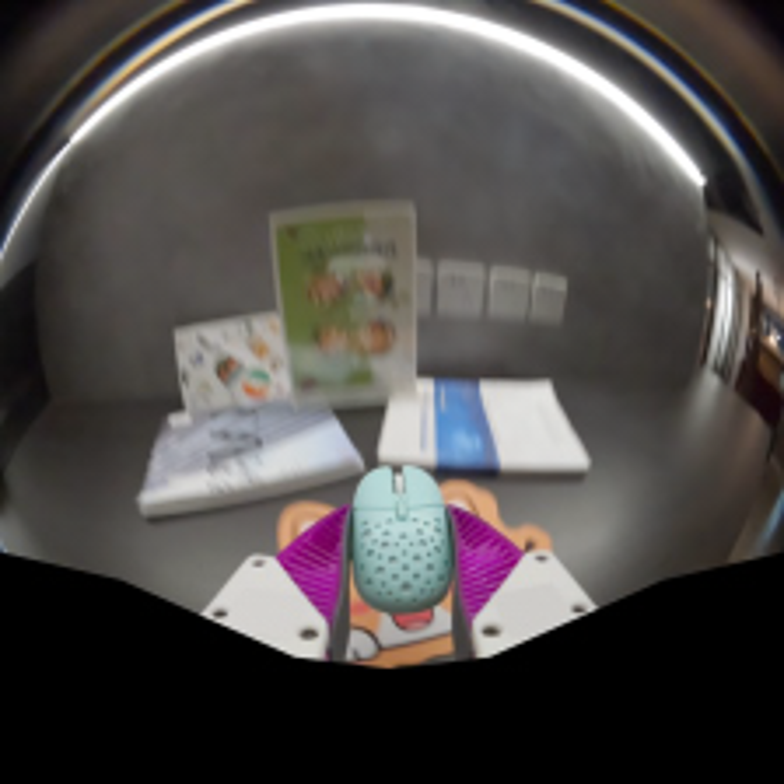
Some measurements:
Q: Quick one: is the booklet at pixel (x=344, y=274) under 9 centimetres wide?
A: No
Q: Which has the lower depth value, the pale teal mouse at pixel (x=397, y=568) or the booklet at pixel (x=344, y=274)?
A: The pale teal mouse is nearer the lens.
